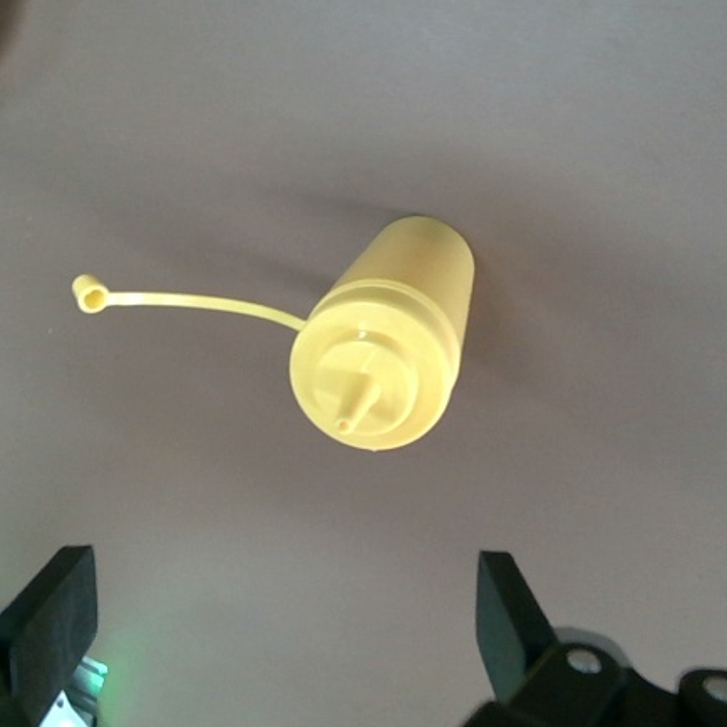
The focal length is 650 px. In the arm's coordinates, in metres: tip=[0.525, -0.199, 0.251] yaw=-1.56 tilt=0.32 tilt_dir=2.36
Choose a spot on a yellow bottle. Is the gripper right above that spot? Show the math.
Yellow bottle: at (377, 349)
Where the gripper would land: (348, 431)
Gap right in the picture ≈ 0.008 m
Gap up in the picture ≈ 0.028 m
Picture right, in the arm's axes = (cos(yaw), sin(yaw)) = (cos(-1.56), sin(-1.56)) = (0.011, -1.000)
Picture up, in the arm's axes = (-sin(yaw), cos(yaw)) = (1.000, 0.011)
Move = gap right × picture right + gap up × picture up = 0.008 × (0.011, -1.000) + 0.028 × (1.000, 0.011) = (0.028, -0.008) m
Target = tip + move = (0.525, -0.199) + (0.028, -0.008) = (0.553, -0.207) m
Distance to move = √(0.028² + (-0.008)²) = 0.029 m
Lined up (within 0.02 m)? 0.029 ≥ 0.02, so no
